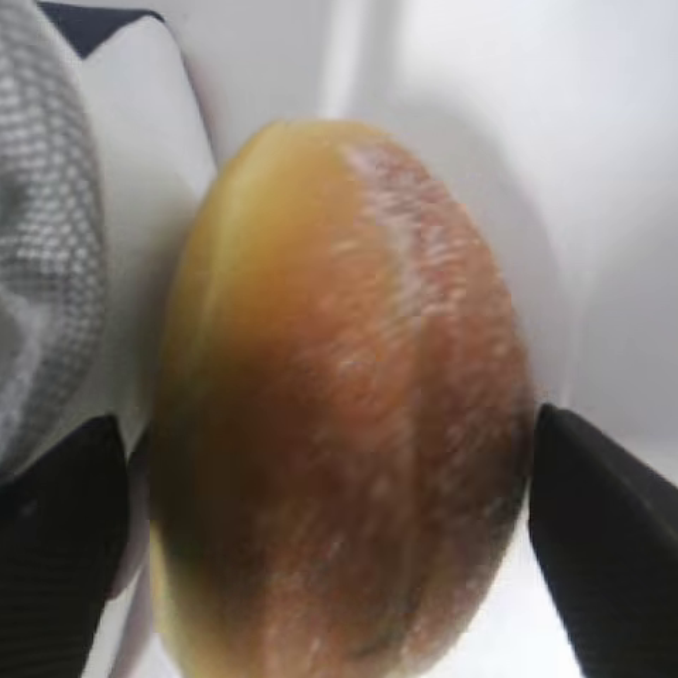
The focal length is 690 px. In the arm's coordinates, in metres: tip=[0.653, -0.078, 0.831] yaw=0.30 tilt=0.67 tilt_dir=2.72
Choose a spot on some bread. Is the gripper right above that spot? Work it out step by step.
Bread: at (345, 424)
Spot straight below the gripper: (327, 458)
Offset right in the picture ≈ 0.015 m
Offset up in the picture ≈ 0.010 m
Picture right, in the arm's axes = (cos(yaw), sin(yaw)) = (cos(0.30), sin(0.30)) = (0.955, 0.296)
Picture up, in the arm's axes = (-sin(yaw), cos(yaw)) = (-0.296, 0.955)
Move = offset right × picture right + offset up × picture up = 0.015 × (0.955, 0.296) + 0.010 × (-0.296, 0.955) = (0.011, 0.014) m
Goal = tip + move = (0.653, -0.078) + (0.011, 0.014) = (0.664, -0.064) m
Distance to move = √(0.011² + 0.014²) = 0.018 m
Lined up (within 0.02 m)? 0.018 < 0.02, so yes
